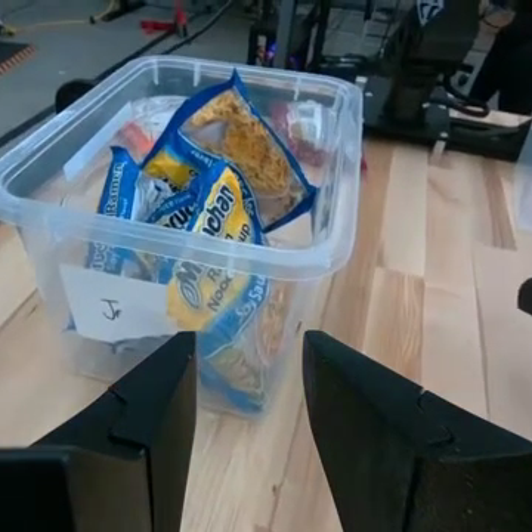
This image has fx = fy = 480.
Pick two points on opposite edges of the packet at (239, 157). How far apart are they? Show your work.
Real size ≈ 14.0 cm
Edge pixels: (196, 95), (284, 223)
Size in the image = sqrt((284 - 196)^2 + (223 - 95)^2) = 155 px
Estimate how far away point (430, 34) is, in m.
0.555
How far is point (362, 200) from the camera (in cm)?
55.9
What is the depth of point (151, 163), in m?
0.398
